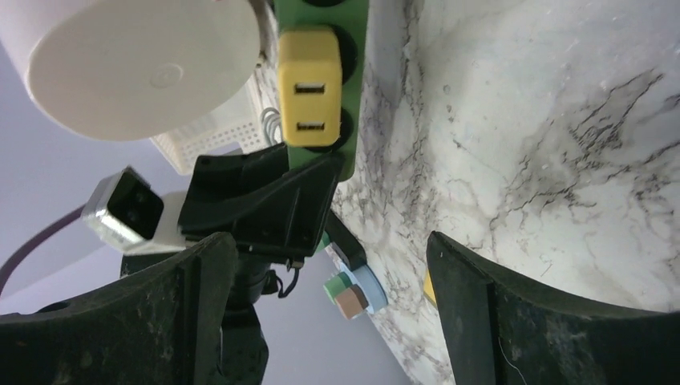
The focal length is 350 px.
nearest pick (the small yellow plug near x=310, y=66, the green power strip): the small yellow plug
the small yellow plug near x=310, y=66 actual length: 52 millimetres
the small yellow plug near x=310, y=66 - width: 26 millimetres
